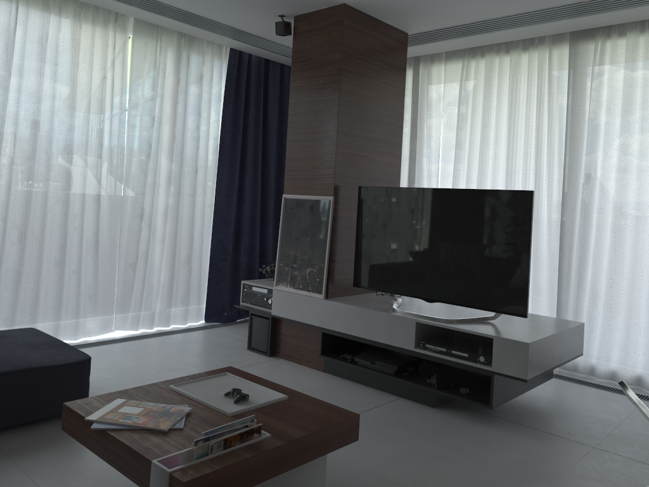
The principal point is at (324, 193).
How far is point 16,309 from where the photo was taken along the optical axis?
392cm

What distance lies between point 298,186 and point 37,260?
195 cm

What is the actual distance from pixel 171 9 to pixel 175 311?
2539 millimetres

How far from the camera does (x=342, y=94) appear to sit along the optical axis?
3.90 metres

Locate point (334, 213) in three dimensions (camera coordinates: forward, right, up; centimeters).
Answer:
(387, 7, -14)

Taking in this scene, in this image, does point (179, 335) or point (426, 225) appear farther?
point (179, 335)

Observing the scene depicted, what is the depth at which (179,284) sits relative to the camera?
195 inches

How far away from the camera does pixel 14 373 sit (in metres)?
2.60

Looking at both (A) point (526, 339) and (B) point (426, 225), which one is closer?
(A) point (526, 339)

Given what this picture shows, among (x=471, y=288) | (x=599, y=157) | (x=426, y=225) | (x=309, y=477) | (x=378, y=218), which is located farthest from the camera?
(x=599, y=157)

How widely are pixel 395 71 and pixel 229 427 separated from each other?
317cm

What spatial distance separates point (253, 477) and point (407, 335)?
172cm

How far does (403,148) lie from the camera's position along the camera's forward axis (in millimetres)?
5310

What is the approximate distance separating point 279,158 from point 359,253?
85.7 inches

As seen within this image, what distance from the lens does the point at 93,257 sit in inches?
170

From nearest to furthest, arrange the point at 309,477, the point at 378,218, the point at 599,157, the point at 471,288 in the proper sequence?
the point at 309,477 → the point at 471,288 → the point at 378,218 → the point at 599,157

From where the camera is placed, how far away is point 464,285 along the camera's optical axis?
333 centimetres

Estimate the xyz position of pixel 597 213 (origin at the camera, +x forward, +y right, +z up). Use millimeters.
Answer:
(4091, 1998, -145)

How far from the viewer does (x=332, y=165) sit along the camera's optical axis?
3.88 m

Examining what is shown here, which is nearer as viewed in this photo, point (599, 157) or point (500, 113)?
point (599, 157)

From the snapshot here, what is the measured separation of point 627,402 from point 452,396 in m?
1.32

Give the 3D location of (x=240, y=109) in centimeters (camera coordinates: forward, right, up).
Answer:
(531, -80, 80)

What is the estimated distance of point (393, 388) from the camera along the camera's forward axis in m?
3.45
